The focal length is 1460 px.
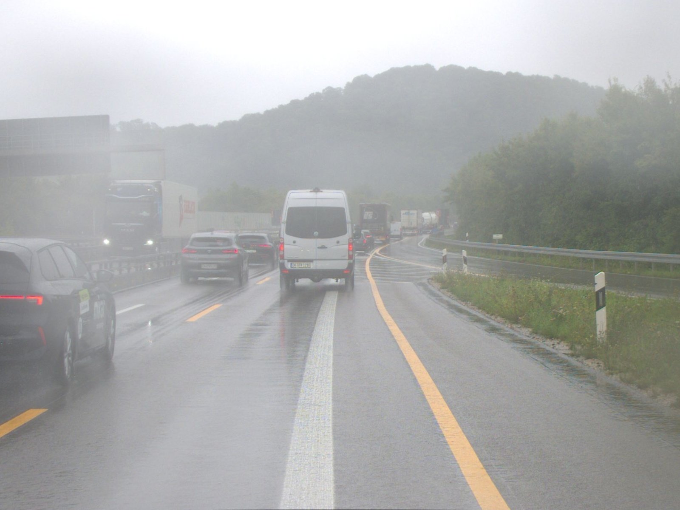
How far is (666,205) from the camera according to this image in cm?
6430

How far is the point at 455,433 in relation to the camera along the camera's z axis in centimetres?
1100

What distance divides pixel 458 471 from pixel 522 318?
15.8 m

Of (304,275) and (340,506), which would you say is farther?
(304,275)

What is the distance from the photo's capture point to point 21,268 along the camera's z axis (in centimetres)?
1273

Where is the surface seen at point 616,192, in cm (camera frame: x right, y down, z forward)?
(1396, -313, 7365)

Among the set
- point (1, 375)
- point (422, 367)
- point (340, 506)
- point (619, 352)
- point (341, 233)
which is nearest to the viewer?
point (340, 506)

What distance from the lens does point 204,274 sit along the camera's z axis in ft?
138

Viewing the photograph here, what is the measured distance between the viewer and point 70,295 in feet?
42.1

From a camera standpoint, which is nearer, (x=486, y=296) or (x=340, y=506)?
(x=340, y=506)

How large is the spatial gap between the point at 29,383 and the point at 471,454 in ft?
14.4

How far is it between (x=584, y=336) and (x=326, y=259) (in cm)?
1716

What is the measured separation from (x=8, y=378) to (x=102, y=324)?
0.94 metres

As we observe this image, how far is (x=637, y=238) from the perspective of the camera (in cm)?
6682

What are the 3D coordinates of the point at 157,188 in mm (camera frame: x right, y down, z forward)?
(-8870, -3220, 70536)

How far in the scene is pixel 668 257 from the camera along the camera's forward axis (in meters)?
52.8

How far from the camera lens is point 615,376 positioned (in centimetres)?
1861

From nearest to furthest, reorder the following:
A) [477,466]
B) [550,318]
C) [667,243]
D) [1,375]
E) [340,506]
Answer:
[340,506] → [477,466] → [1,375] → [550,318] → [667,243]

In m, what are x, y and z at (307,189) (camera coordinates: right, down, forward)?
(-0.85, -1.68, 37.53)

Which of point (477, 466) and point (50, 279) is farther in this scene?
point (50, 279)

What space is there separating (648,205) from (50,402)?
186ft

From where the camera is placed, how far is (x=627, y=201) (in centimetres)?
6757

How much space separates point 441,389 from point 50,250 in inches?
156
